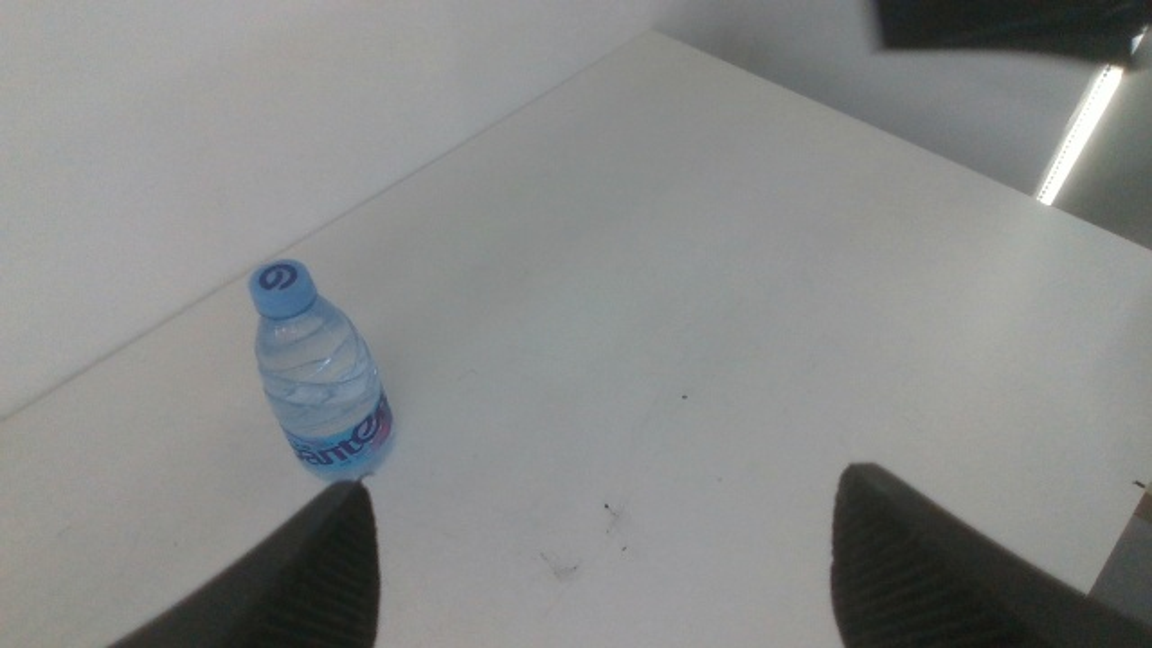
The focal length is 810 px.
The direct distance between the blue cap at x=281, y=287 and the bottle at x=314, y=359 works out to 4.9 cm.
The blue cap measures 2.9 cm across.
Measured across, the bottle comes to 6.1 cm.
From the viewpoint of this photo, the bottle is 45.3 cm away.
